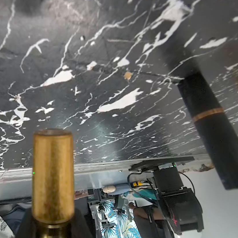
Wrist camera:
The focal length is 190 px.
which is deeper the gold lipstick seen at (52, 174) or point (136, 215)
point (136, 215)
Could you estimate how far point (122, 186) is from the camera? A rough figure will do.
95 centimeters
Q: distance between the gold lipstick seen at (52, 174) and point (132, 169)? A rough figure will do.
49 centimeters
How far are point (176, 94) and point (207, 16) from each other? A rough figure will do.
9 centimeters
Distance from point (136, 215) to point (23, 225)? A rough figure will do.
159 centimeters
